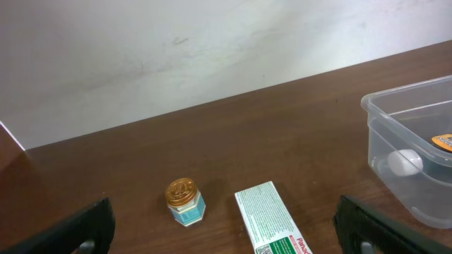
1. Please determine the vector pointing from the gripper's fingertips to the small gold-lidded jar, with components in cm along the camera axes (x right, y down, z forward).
[-5.3, 4.8, 18.4]
